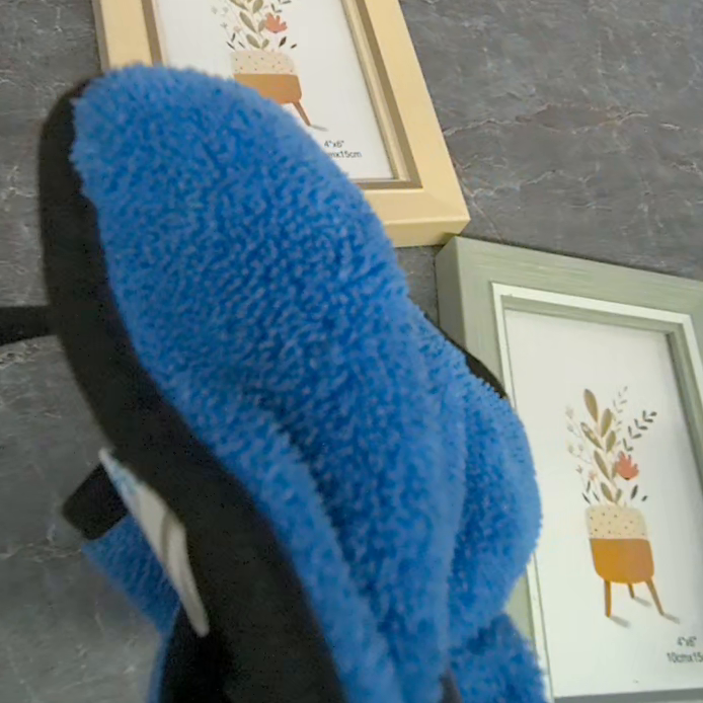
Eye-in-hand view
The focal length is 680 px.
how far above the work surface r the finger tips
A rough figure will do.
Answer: 14 centimetres
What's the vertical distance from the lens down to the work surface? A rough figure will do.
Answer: 24 centimetres
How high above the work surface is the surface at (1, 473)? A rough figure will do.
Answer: 0 centimetres
